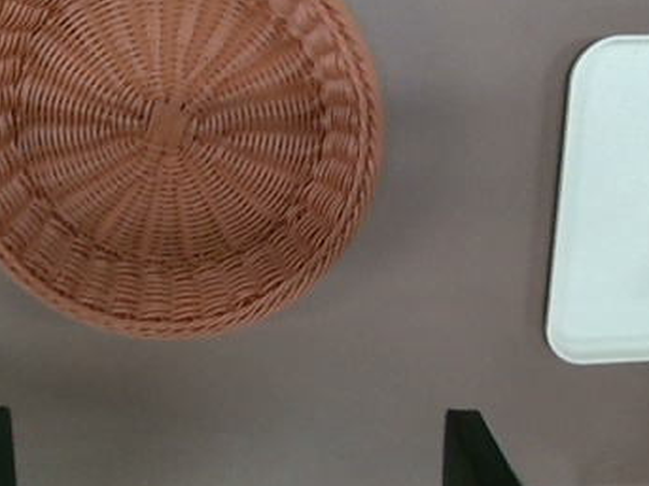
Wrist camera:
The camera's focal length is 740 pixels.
What's the range from the camera to the spot near <161, 116> (millimetres)?
509 mm
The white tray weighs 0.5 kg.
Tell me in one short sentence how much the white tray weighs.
The white tray weighs 0.5 kg.
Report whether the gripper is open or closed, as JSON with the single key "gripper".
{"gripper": "open"}
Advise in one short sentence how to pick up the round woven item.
Grip it gently by its rim so the weave isn't crushed.
Along the viewing direction, how far away is pixel <311, 95> (millimetres)?
513 mm
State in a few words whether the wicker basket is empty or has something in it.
It is empty.
